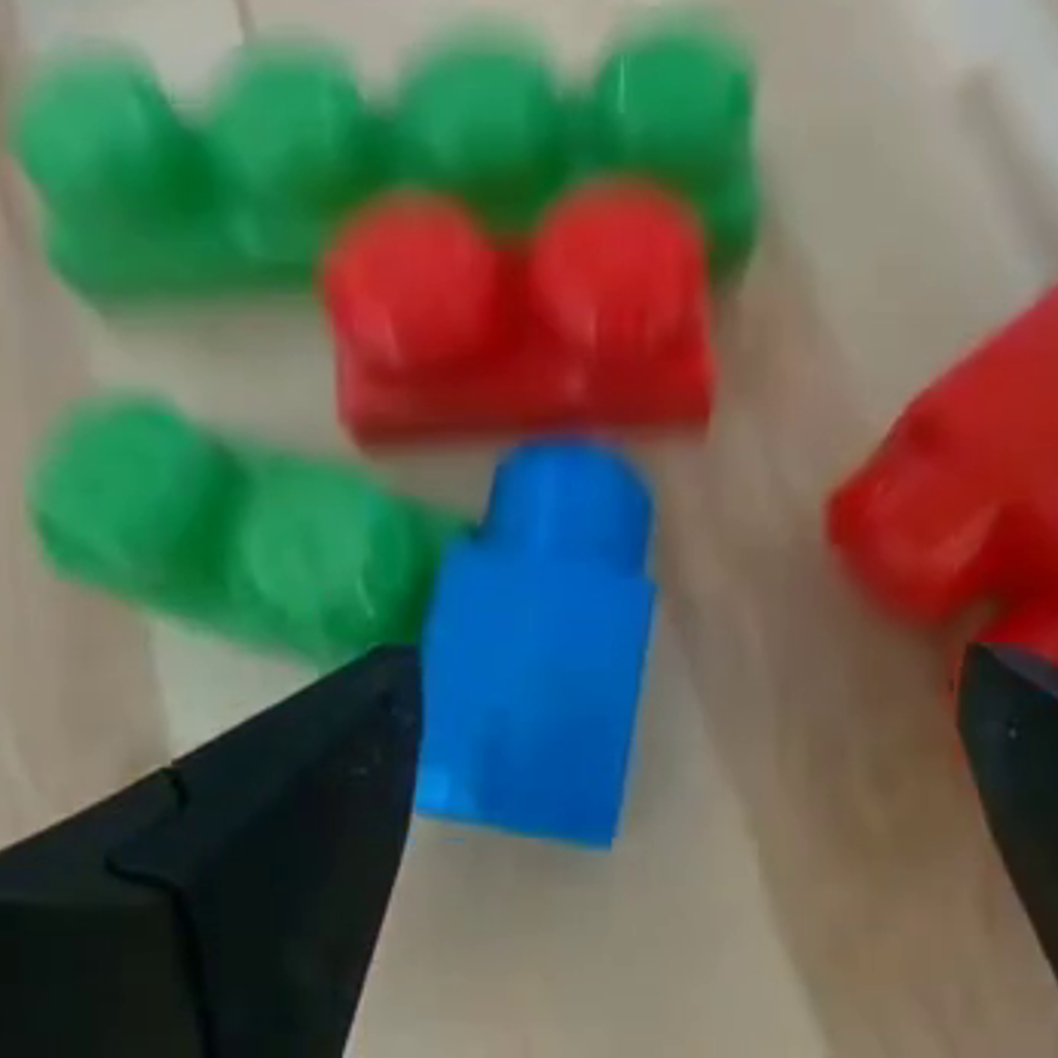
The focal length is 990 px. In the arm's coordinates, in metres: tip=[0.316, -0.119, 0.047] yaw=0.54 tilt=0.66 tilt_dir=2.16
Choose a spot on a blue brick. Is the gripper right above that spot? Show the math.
Blue brick: pixel (539, 643)
Going straight down, the gripper lands at: (693, 740)
Offset right in the picture ≈ -0.022 m
Offset up in the picture ≈ 0.010 m
Picture right, in the arm's axes = (cos(yaw), sin(yaw)) = (cos(0.54), sin(0.54)) = (0.858, 0.514)
Picture up, in the arm's axes = (-sin(yaw), cos(yaw)) = (-0.514, 0.858)
Move = offset right × picture right + offset up × picture up = -0.022 × (0.858, 0.514) + 0.010 × (-0.514, 0.858) = (-0.024, -0.003) m
New position = tip + move = (0.316, -0.119) + (-0.024, -0.003) = (0.292, -0.122) m
Distance to move = √((-0.024)² + (-0.003)²) = 0.024 m
Lined up (within 0.02 m)? 0.024 ≥ 0.02, so no
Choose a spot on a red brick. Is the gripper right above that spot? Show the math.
Red brick: pixel (521, 307)
Going straight down, the gripper lands at: (693, 740)
Offset right in the picture ≈ -0.026 m
Offset up in the picture ≈ 0.063 m
Picture right, in the arm's axes = (cos(yaw), sin(yaw)) = (cos(0.54), sin(0.54)) = (0.858, 0.514)
Picture up, in the arm's axes = (-sin(yaw), cos(yaw)) = (-0.514, 0.858)
Move = offset right × picture right + offset up × picture up = -0.026 × (0.858, 0.514) + 0.063 × (-0.514, 0.858) = (-0.055, 0.041) m
New position = tip + move = (0.316, -0.119) + (-0.055, 0.041) = (0.261, -0.078) m
Distance to move = √((-0.055)² + 0.041²) = 0.069 m
Lined up (within 0.02 m)? 0.069 ≥ 0.02, so no
